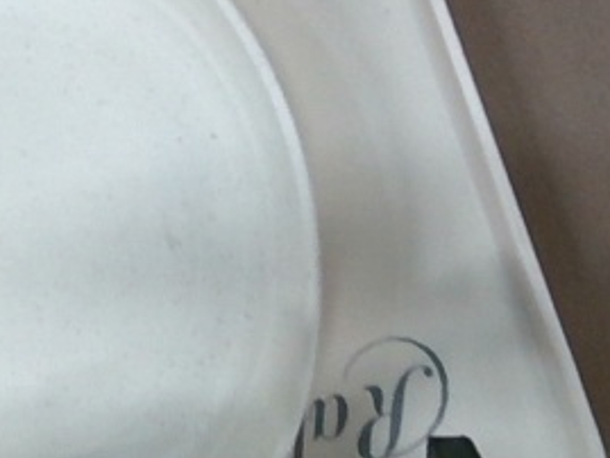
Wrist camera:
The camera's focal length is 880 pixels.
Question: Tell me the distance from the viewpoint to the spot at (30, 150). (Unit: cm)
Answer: 23.9 cm

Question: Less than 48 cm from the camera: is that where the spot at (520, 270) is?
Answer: Yes

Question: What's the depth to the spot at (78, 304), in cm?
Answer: 24.0 cm

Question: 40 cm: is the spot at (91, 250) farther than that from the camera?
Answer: No

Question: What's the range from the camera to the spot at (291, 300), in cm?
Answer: 22.0 cm

